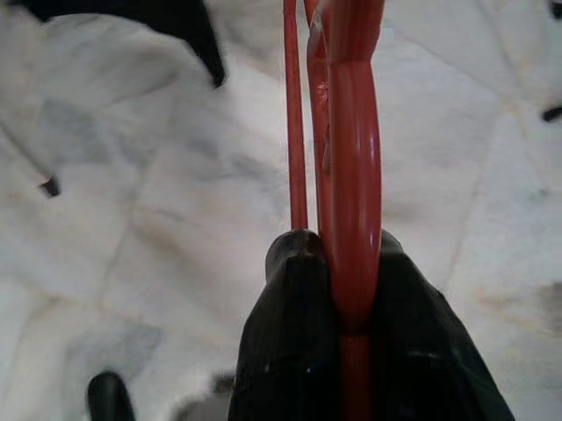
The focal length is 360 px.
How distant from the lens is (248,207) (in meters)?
0.69

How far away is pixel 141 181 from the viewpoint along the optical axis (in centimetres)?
68.2

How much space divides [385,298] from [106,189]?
715mm

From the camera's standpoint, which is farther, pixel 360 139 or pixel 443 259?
pixel 443 259

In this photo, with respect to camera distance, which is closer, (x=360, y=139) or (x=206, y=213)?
(x=360, y=139)

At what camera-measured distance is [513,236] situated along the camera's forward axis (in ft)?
2.28

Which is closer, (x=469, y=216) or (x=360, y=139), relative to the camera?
(x=360, y=139)

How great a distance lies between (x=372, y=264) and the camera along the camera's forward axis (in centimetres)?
6.3

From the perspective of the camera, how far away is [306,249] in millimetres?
72

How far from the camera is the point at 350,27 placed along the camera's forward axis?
0.06 meters

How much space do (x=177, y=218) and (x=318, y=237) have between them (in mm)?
632

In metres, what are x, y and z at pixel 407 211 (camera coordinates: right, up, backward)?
(0.239, -0.014, -0.695)

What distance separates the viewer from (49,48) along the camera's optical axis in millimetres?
827

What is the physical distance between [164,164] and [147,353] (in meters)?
0.35

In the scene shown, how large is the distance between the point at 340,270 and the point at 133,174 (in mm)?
693

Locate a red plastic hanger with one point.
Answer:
(349, 158)

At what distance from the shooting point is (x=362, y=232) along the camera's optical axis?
62 millimetres

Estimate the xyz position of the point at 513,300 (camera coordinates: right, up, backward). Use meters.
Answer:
(0.439, -0.184, -0.682)
